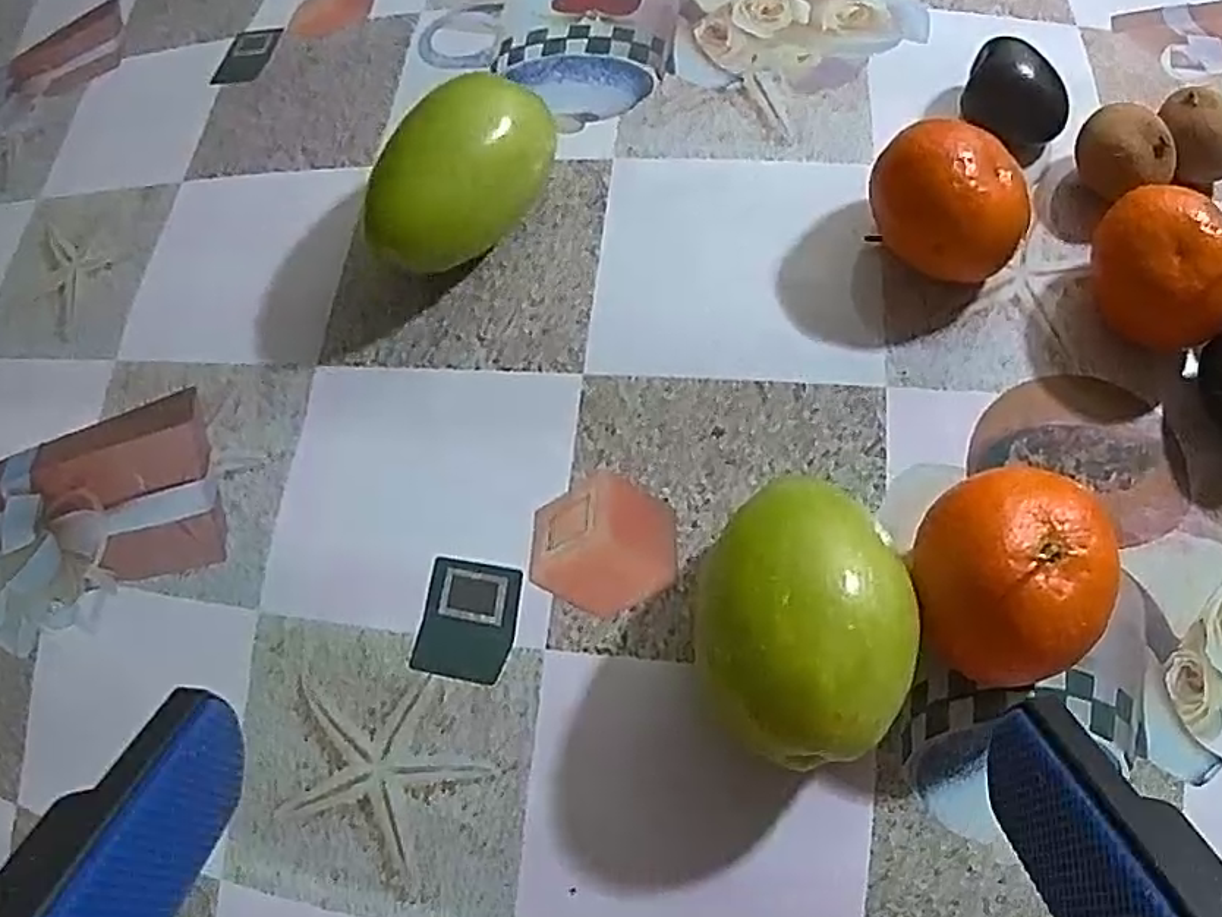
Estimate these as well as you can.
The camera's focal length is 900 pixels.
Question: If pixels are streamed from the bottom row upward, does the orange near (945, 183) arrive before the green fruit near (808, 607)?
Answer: No.

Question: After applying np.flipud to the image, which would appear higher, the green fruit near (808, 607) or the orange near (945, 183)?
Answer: The green fruit.

